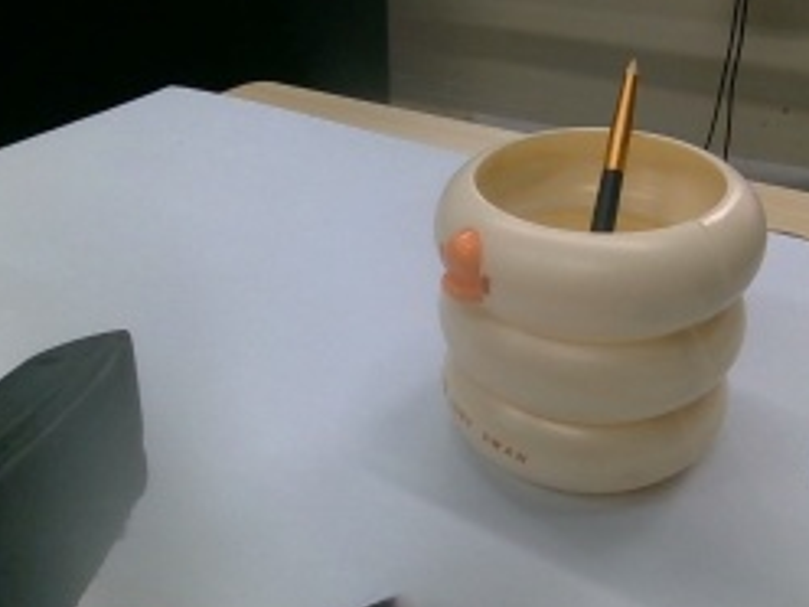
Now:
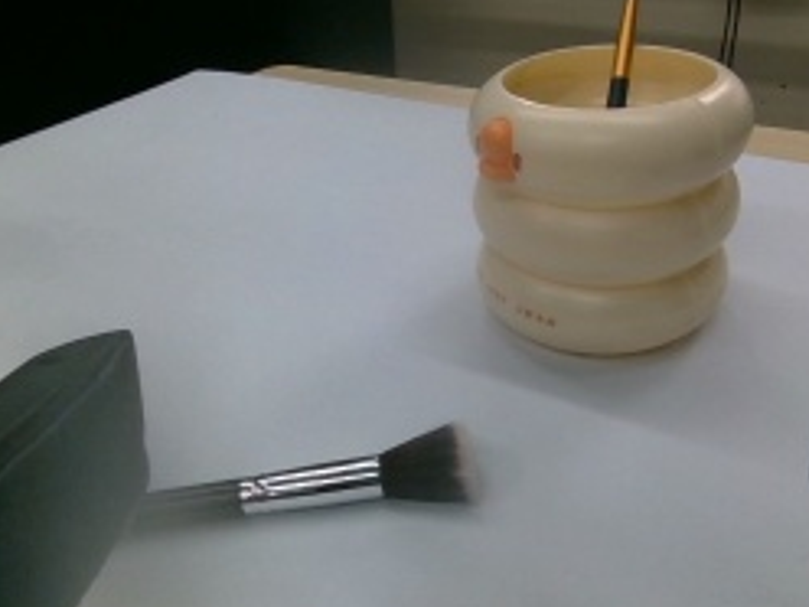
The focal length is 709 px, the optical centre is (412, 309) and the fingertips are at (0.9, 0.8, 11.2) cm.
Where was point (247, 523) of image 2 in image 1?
out of view
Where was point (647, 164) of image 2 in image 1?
[637, 297]
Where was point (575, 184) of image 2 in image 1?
[552, 315]
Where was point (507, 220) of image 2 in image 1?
[474, 338]
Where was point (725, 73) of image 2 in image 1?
[735, 180]
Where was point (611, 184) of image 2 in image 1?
[594, 318]
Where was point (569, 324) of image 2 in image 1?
[541, 461]
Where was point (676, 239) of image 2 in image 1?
[669, 377]
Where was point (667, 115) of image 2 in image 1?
[663, 242]
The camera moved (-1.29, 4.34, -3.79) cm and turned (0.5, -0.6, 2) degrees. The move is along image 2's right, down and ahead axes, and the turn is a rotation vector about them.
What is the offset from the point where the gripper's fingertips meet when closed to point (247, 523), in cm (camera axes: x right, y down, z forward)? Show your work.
Match in image 1: out of view, so can't triangulate
Depth ≈ 22.8 cm
Right of the camera = (x − centre x) × depth / focal length = (247 − 412) × 22.8 / 709 = -5.3 cm
Down from the camera = (y − centre y) × depth / focal length = (523 − 309) × 22.8 / 709 = 6.9 cm
From the fingertips = (right, down, depth) − fingertips = (-5.3, 6.9, 22.8) − (0.9, 0.8, 11.2) = (-6.2, 6.1, 11.6) cm
Would closing now pinch that exact spot? no
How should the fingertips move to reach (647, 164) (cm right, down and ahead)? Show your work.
Match in image 1: (637, 297)
Lens distortion: small
Without the rotation = (637, 297) rotated by (-0.5, 0.6, -2) degrees = (645, 295)
Shift in y = 295 − 164 = 131 px
Pixels from centre = 295 − 309 = -14 px
Depth = (focal length × move down − pixels from centre × move ahead) / shift = (709 × 4.34 − (-14) × (-3.79)) / 131 = (3077.06 − 53.06) / 131 = 3024 / 131 = 23.1 cm
Right of the camera = (x − centre x) × depth / focal length = (647 − 412) × 23.1 / 709 = 7.7 cm
Down from the camera = (y − centre y) × depth / focal length = (164 − 309) × 23.1 / 709 = -4.7 cm
From the fingertips = (right, down, depth) − fingertips = (7.7, -4.7, 23.1) − (0.9, 0.8, 11.2) = (6.8, -5.5, 11.9) cm
Would closing now pinch that exact spot? no
